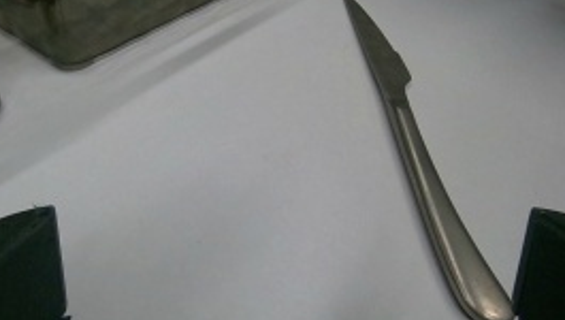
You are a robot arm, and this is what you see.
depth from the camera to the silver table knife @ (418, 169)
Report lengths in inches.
7.8 inches.
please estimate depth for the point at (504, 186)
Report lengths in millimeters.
210 millimeters.
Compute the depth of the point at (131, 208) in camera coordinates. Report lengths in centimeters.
15.9 centimeters.
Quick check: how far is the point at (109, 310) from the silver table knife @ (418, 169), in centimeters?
13.3 centimeters.
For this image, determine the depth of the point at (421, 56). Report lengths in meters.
0.277 meters.
